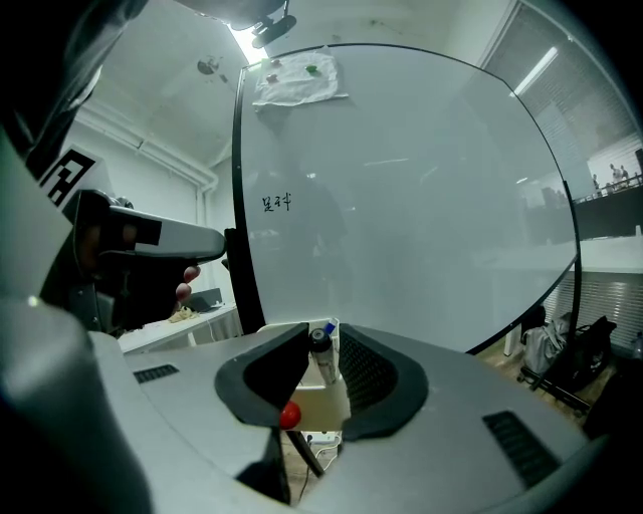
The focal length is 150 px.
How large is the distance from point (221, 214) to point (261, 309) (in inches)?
104.79

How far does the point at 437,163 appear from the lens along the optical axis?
0.671 ft

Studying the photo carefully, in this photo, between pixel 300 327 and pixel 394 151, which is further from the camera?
pixel 394 151

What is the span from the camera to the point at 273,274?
221 millimetres

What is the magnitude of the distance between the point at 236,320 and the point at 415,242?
8.894 feet

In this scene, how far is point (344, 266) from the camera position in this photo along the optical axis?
0.213 metres

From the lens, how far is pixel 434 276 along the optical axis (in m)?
0.201

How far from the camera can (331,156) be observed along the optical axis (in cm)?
21.9

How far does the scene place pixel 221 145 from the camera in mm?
2006

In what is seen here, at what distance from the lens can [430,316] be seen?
199 mm

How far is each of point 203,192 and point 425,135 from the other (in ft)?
9.872

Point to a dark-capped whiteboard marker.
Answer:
[322, 359]

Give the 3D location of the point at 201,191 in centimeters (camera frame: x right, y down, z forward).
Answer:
(-202.0, -104.6, 203.6)

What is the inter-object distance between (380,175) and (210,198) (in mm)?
3019

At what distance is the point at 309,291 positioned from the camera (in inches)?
8.48

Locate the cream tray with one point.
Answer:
[324,406]

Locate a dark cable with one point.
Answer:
[306,477]

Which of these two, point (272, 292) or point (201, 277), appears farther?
point (201, 277)

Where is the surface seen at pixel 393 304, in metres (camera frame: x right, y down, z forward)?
(0.104, 0.075, 0.205)
